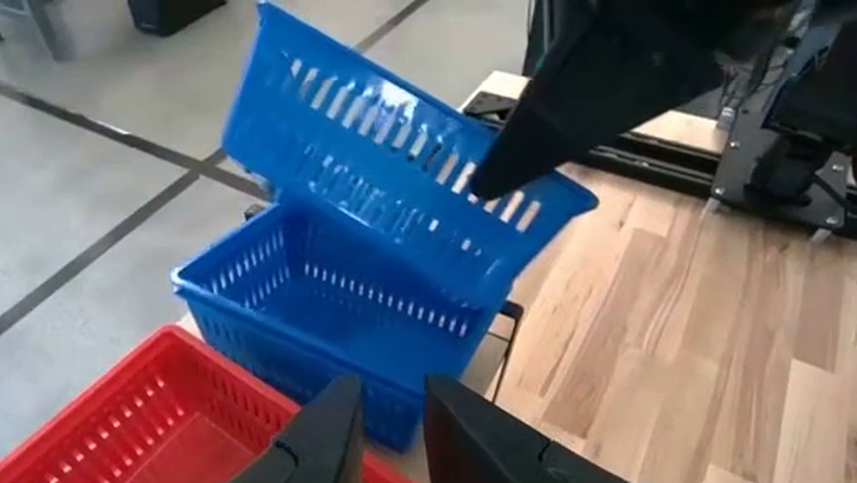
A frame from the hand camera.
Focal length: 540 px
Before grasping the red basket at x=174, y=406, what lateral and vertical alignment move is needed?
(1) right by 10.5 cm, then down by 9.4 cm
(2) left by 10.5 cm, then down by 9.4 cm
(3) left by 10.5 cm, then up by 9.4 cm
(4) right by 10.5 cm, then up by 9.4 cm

(2) left by 10.5 cm, then down by 9.4 cm

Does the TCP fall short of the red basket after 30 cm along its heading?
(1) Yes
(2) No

(2) No

